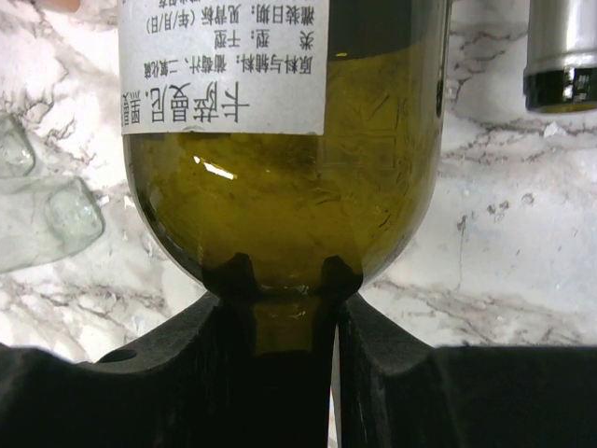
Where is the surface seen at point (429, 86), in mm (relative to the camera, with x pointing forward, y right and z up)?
(96, 31, 33)

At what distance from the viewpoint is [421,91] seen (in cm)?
9.3

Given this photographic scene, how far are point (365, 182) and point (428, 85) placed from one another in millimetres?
29

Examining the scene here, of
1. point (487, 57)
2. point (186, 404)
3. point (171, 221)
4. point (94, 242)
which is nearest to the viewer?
point (186, 404)

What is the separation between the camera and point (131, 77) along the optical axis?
0.091 m

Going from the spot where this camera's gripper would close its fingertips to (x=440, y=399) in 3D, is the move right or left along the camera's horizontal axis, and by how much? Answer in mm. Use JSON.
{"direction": "right", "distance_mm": 18}

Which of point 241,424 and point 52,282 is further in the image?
point 52,282

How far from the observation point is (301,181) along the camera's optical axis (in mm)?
86

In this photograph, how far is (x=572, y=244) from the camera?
212mm

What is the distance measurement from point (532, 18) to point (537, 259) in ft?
0.426

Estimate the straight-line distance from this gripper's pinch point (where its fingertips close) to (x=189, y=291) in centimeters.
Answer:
16.6

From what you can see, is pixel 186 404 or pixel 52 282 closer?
pixel 186 404

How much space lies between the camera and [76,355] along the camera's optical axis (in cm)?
33.8

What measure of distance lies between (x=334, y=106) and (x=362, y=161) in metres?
0.014

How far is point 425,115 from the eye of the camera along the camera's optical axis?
0.096 m

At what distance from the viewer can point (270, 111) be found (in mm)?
80

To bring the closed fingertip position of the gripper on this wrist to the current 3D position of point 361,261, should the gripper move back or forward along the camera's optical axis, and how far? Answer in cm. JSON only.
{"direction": "back", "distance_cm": 5.1}

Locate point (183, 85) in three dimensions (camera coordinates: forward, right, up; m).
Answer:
(0.082, -0.023, 0.028)

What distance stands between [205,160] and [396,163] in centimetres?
4.3

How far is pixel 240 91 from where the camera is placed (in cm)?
7.9

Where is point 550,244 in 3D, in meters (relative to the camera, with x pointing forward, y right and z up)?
(0.215, 0.136, -0.011)

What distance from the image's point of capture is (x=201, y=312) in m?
0.102

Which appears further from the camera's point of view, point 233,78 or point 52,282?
point 52,282

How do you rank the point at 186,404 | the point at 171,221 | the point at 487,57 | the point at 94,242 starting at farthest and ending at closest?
the point at 94,242
the point at 487,57
the point at 171,221
the point at 186,404

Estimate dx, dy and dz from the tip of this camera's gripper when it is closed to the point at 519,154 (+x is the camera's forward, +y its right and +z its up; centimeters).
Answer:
(6.6, 12.2, 5.7)

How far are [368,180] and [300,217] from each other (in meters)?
0.018

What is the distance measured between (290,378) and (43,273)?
0.315 metres
